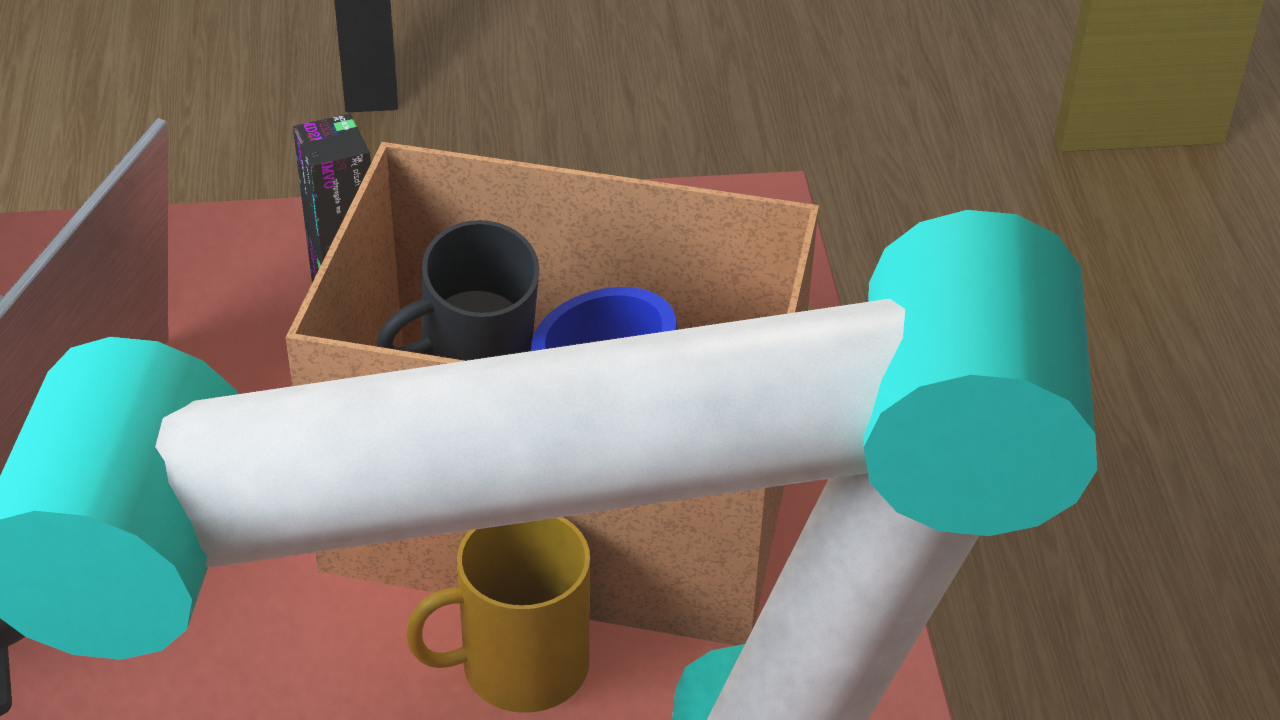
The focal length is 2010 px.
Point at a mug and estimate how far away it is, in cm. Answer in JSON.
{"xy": [517, 638], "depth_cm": 124.6}
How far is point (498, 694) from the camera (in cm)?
129.0
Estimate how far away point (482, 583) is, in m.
1.312
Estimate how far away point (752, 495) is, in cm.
123.8
